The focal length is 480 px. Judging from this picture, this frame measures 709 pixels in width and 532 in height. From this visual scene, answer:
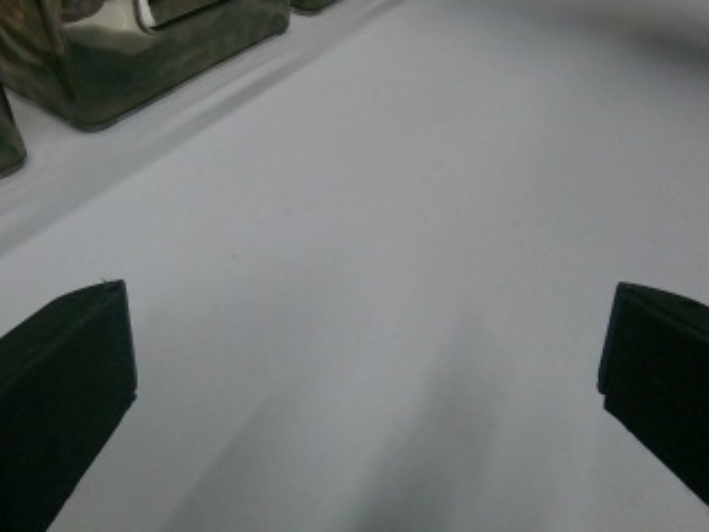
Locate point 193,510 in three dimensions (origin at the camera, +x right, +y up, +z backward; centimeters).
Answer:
(-3.9, -6.0, -11.4)

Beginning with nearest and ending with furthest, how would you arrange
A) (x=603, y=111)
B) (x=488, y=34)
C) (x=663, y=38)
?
(x=603, y=111) → (x=488, y=34) → (x=663, y=38)

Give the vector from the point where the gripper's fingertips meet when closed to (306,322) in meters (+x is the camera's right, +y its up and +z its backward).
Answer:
(-0.018, -0.011, -0.041)

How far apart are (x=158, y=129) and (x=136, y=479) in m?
0.147

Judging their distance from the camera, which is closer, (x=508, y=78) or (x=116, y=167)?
(x=116, y=167)

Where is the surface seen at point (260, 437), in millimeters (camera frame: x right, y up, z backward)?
(-26, -47, -129)

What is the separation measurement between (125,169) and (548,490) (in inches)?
7.19

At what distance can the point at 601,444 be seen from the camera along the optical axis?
0.146 meters

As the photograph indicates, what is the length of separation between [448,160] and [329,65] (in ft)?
0.307

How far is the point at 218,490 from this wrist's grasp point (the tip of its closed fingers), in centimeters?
6.1

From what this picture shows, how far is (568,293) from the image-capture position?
0.184 metres

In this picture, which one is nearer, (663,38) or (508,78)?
(508,78)

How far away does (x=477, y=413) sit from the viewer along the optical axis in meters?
0.145

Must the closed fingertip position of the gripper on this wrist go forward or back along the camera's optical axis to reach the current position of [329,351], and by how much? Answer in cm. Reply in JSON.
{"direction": "forward", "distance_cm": 3.6}

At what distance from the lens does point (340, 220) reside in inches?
7.37

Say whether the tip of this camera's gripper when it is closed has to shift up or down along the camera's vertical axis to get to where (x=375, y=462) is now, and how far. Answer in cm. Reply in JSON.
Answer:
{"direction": "down", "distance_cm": 4.6}

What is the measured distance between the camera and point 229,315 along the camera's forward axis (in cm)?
15.1

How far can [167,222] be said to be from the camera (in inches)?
6.75

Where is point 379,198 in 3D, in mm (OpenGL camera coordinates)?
(10, 28, -200)

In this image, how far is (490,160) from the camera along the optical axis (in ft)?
0.756

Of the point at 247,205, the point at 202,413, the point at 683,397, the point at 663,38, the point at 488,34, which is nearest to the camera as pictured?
the point at 683,397

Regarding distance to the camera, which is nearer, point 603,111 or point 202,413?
point 202,413

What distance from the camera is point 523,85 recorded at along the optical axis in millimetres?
285

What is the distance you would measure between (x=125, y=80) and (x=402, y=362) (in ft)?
0.527

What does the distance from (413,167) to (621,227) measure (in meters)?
0.093

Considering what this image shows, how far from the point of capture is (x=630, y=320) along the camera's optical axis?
0.079 meters

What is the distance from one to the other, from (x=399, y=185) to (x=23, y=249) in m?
0.144
